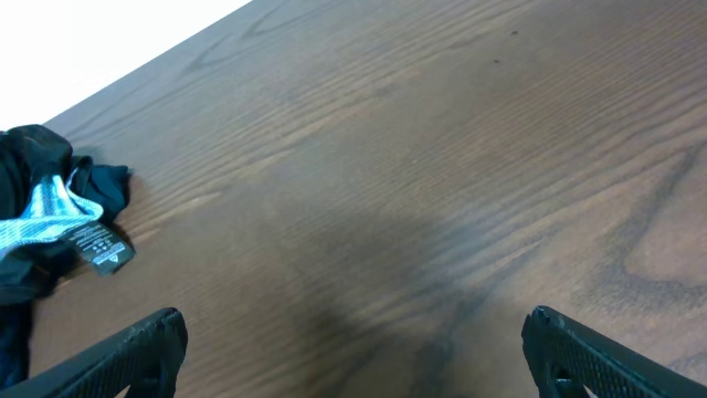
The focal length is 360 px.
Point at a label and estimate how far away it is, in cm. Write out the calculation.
Position in the image: (102, 248)
Opposite edges: (85, 259), (111, 231)
Size in pixels = sqrt((111 - 85)^2 + (259 - 231)^2) = 38 px
True size: about 2.9 cm
Distance from the camera = focal length * true size / size in pixels = 360 * 2.9 / 38 = 27.5 cm
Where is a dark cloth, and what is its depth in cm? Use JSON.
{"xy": [35, 149], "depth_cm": 32.4}
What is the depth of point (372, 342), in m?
0.201
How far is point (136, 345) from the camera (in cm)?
7.5
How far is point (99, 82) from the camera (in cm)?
52.8
